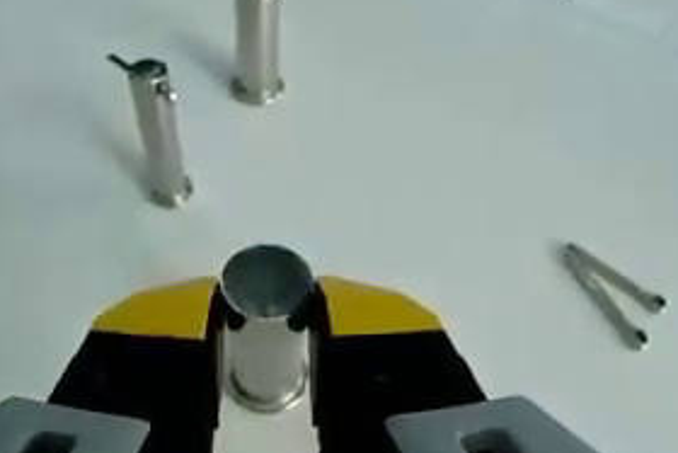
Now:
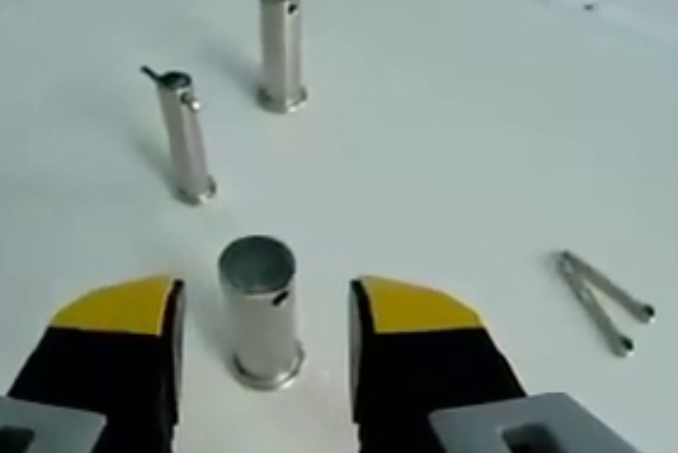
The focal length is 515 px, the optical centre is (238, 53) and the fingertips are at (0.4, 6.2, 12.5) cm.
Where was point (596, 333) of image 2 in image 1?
[608, 326]
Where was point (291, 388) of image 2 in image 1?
[295, 409]
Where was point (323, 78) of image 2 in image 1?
[298, 67]
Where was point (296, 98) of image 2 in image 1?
[273, 89]
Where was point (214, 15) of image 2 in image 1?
[179, 3]
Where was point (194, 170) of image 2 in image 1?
[170, 169]
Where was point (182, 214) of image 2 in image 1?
[157, 218]
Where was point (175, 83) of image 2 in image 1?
[149, 72]
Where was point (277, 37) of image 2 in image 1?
[253, 22]
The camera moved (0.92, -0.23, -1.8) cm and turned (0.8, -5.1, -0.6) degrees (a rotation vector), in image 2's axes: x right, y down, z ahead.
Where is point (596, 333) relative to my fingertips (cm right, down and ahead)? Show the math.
In image 1: (608, 326)
Lens distortion: too large to triangulate
Depth by eye ≈ 13.6 cm
Right of the camera ≈ 13.4 cm
Down from the camera ≈ 10.5 cm
Offset = (right, down, depth) - fingertips = (13.4, 10.5, 13.6) - (0.4, 6.2, 12.5) = (13.0, 4.3, 1.1) cm
Between the fingers? no
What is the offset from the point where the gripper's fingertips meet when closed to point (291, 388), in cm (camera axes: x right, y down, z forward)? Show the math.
In image 1: (295, 409)
Lens distortion: large, but it has little effect on this depth
With the camera's turn undone = (295, 409) rotated by (-0.8, 5.1, 0.6) degrees = (339, 426)
Disparity in x = 339 - 291 = 48 px
Pixels from centre = 339 - 238 = 101 px
Depth = (focal length × move right - pixels from centre × move ahead) / disparity = (515 × 0.92 - 101 × (-1.8)) / 48 = (473.8 - (-181.8)) / 48 = 655.6 / 48 = 13.7 cm
Right of the camera ≈ 1.7 cm
Down from the camera ≈ 10.6 cm
Offset = (right, down, depth) - fingertips = (1.7, 10.6, 13.7) - (0.4, 6.2, 12.5) = (1.3, 4.4, 1.2) cm
Between the fingers? no
